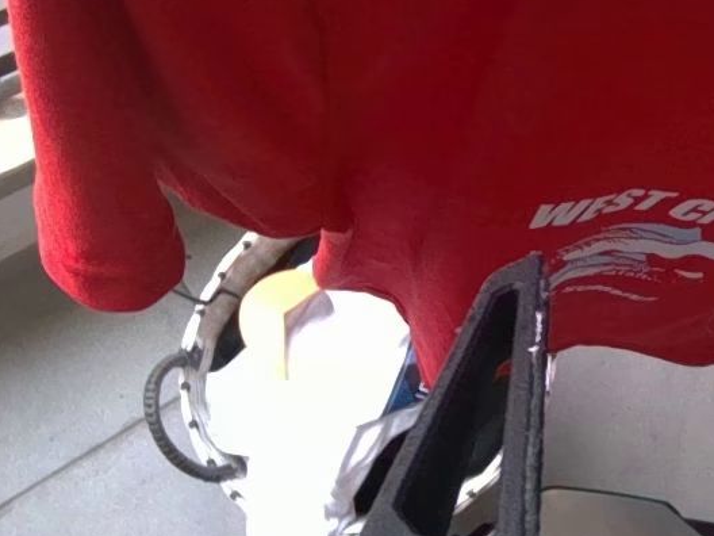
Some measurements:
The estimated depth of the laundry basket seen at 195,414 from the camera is 911 mm.
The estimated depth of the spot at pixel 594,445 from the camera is 1257 mm.
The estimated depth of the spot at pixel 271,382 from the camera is 937 mm.
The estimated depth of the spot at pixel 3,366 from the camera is 1278 mm.
